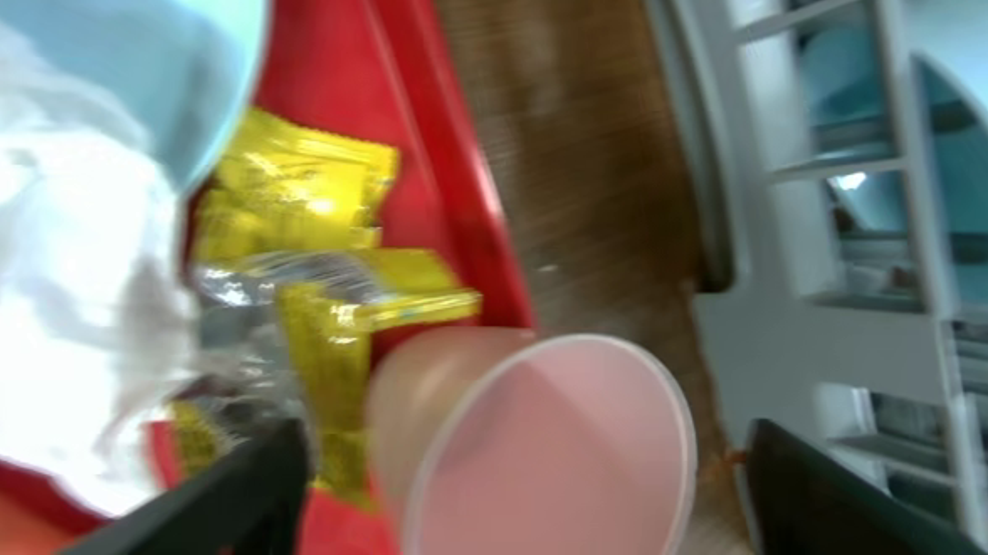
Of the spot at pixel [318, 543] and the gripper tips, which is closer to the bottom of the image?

the spot at pixel [318, 543]

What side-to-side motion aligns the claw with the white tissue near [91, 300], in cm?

left by 9.1 cm

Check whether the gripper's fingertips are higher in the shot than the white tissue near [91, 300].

no

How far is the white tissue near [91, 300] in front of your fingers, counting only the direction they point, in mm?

26 mm

